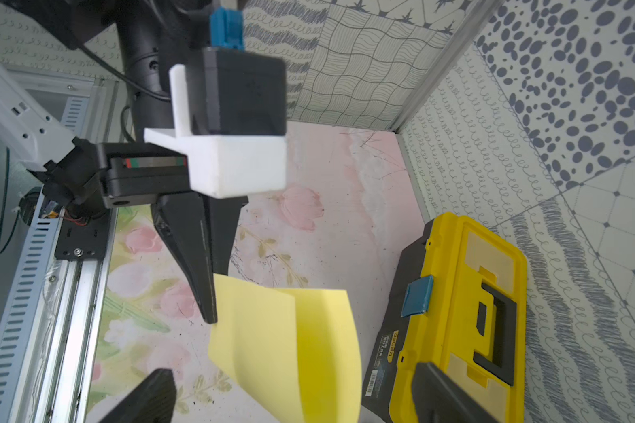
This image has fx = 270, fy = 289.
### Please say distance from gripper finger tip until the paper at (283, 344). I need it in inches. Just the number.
0.6

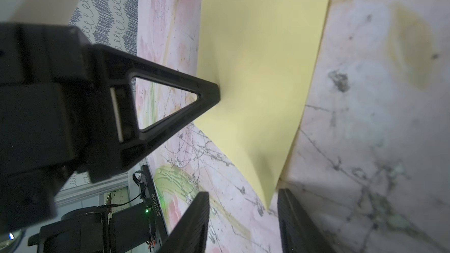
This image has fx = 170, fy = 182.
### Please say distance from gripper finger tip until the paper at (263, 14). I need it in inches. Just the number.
4.0

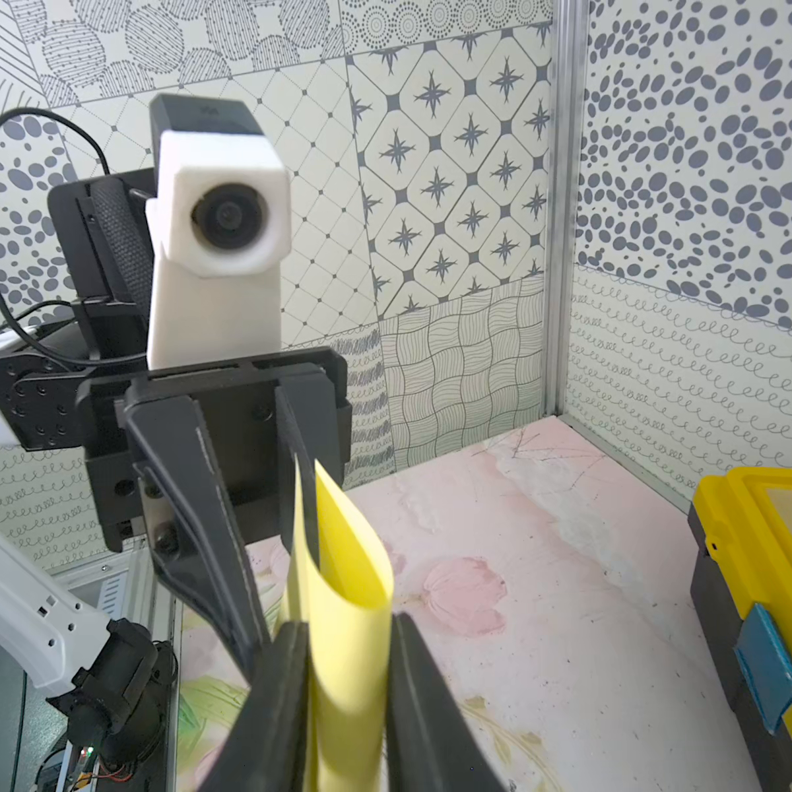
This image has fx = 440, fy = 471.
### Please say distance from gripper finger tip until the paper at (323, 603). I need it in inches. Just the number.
1.0

